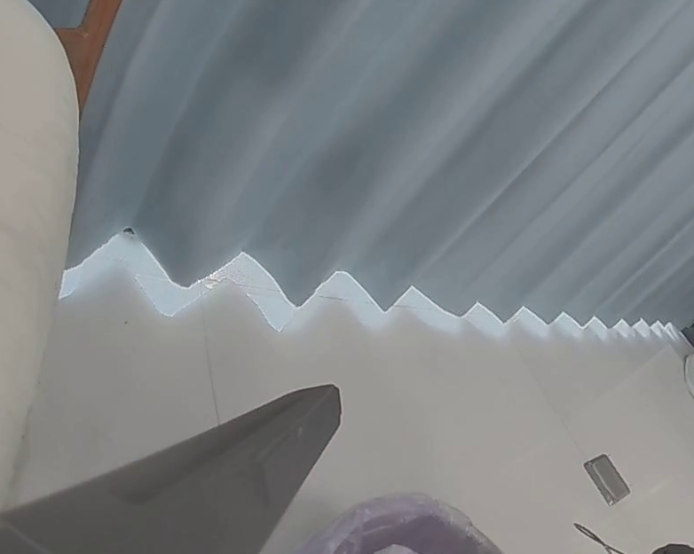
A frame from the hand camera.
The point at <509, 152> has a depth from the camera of 75 cm.
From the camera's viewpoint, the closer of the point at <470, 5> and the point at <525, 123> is the point at <470, 5>.
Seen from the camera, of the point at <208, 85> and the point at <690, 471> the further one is the point at <690, 471>.
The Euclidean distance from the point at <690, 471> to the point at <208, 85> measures 158 cm.
